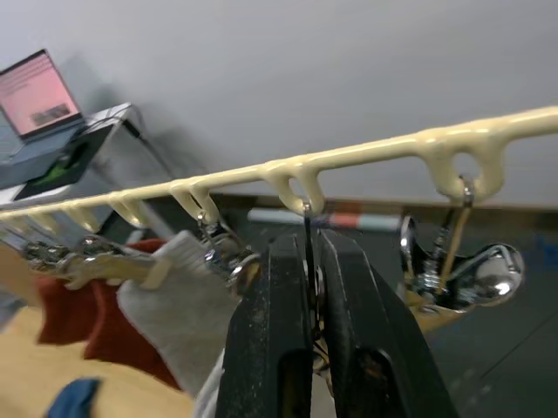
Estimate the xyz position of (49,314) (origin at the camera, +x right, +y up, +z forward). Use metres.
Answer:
(-0.160, -0.075, 0.235)

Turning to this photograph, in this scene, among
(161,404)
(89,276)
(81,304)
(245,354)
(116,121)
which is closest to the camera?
(245,354)

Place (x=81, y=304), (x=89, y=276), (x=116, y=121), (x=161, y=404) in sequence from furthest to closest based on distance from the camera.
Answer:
(x=116, y=121) > (x=161, y=404) > (x=81, y=304) > (x=89, y=276)

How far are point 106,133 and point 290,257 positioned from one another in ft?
3.40

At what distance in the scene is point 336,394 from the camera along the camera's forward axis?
0.07 metres

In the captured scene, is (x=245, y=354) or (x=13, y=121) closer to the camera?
(x=245, y=354)

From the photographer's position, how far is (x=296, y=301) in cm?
6.7

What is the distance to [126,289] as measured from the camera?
0.20 m

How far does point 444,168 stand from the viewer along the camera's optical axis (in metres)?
0.08

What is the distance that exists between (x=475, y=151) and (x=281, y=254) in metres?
0.05

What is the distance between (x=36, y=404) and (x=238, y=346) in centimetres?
49.4

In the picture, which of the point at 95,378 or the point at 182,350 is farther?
the point at 95,378

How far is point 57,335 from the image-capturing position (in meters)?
0.24

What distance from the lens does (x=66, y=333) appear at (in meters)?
0.24

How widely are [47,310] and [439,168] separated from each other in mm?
264

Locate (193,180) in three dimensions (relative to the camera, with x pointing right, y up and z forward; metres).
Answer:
(-0.030, 0.009, 0.118)

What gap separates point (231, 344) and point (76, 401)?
1.412 ft

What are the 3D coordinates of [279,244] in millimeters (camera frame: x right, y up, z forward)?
(0, -9, 85)

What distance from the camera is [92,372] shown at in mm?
407

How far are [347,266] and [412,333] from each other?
0.02 m

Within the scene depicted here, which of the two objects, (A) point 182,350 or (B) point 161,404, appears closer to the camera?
(A) point 182,350

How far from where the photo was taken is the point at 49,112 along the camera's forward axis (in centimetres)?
112.6

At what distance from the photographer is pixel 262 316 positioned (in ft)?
0.21
